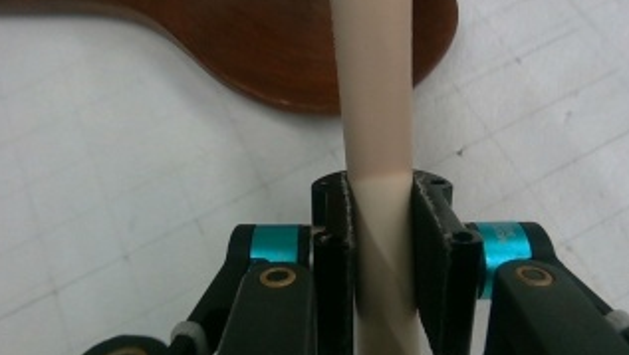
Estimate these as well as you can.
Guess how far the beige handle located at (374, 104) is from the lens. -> That's 80 mm.
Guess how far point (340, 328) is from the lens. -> That's 74 mm.
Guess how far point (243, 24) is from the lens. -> That's 152 mm.
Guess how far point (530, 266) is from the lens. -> That's 66 mm.
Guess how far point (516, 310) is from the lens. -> That's 59 mm.
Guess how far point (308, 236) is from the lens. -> That's 76 mm.
